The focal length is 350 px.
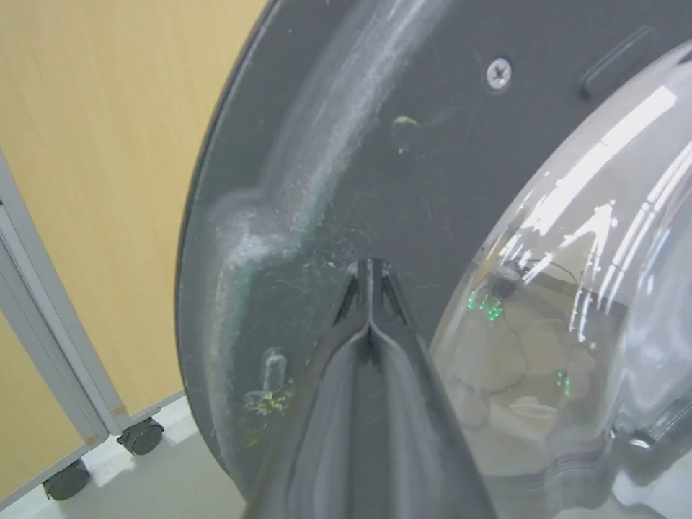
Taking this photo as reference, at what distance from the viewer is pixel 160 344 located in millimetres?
598

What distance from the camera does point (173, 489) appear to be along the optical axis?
0.620 metres

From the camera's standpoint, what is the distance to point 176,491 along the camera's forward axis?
0.617 m

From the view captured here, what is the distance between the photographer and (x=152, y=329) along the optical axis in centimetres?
58.1

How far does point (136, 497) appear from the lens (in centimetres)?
61.4

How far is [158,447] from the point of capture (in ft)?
2.247

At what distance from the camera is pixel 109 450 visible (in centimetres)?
67.5

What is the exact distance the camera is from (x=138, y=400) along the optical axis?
614mm

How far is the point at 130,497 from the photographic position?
615 mm
